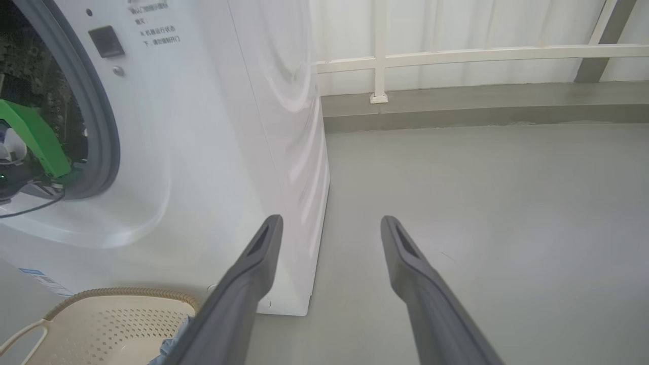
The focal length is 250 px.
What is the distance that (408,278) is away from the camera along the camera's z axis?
0.259ft

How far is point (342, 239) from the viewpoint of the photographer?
0.615m

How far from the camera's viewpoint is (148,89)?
8.36 inches

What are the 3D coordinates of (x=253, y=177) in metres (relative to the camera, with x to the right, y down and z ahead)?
(-0.073, -0.024, 0.256)

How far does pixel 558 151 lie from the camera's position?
30.94 inches

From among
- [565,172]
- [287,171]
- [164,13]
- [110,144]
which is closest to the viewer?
[164,13]

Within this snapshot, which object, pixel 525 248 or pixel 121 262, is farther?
pixel 525 248

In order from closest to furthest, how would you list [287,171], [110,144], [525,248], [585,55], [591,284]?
[110,144], [287,171], [591,284], [525,248], [585,55]

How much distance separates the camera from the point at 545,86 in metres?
1.047

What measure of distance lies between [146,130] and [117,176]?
10.0cm

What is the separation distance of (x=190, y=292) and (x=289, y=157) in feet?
0.981

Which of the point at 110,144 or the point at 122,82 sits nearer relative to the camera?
the point at 122,82

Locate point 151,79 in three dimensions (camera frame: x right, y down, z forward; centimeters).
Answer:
(-14.0, -9.8, 19.8)

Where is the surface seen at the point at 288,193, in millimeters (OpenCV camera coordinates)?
(-53, -10, 362)

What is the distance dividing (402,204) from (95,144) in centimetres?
63.6

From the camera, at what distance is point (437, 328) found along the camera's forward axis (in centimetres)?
6.2

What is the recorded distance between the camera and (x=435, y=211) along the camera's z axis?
0.653 metres

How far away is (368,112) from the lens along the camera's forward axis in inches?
40.42

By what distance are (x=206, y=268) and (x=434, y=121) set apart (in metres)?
0.973

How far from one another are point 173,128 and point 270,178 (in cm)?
11.1

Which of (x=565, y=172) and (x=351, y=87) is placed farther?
(x=351, y=87)

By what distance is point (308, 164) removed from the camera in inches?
19.22

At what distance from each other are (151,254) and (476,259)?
0.607 meters
